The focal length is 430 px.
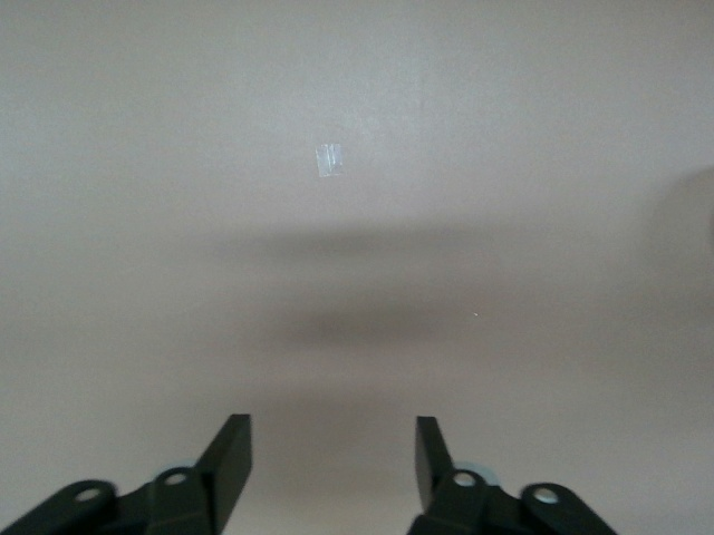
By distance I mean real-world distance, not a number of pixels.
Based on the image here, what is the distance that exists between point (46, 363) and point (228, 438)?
45.9 centimetres

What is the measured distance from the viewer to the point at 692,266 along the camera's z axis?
0.440m

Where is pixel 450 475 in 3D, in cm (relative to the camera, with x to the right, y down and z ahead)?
(2.4, 5.4, 11.5)

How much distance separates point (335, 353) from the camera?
18.41 inches

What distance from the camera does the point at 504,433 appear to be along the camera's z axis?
1.593 feet

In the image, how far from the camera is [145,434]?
0.495m

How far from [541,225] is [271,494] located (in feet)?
1.418

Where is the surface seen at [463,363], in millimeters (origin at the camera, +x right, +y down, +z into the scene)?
(112, 99, 468)

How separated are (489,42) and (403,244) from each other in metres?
0.202

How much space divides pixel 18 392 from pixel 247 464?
47.9 centimetres

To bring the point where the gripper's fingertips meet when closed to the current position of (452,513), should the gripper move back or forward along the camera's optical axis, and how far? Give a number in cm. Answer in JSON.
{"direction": "back", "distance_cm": 6.7}

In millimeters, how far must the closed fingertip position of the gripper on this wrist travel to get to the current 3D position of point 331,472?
381

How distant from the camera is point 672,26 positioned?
386 mm

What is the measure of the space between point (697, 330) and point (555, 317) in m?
0.155

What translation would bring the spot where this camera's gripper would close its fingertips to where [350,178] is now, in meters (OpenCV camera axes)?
(0.001, -0.154, 0.258)

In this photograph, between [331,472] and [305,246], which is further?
[331,472]

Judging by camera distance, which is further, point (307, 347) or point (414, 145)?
point (307, 347)

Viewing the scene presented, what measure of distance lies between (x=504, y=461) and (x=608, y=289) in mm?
226

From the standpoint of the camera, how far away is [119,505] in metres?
0.107

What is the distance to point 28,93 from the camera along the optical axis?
1.334ft

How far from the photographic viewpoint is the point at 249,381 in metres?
0.477

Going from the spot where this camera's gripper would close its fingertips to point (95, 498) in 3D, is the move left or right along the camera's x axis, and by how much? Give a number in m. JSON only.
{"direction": "left", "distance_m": 0.053}

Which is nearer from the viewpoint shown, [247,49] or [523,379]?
[247,49]

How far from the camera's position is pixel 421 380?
473mm

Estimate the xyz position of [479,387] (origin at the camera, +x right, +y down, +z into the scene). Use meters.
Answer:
(0.130, 0.126, 0.474)
